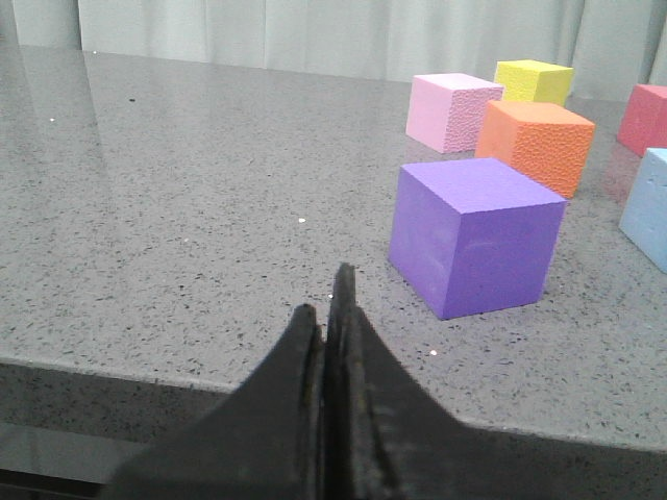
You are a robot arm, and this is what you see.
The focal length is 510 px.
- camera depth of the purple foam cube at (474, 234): 9 in.
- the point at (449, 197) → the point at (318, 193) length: 6 in.
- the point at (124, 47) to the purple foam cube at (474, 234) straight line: 29 in.
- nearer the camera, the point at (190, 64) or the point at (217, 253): The point at (217, 253).
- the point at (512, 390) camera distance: 8 in.
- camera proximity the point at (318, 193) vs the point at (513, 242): The point at (513, 242).
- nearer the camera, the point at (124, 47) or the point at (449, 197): The point at (449, 197).
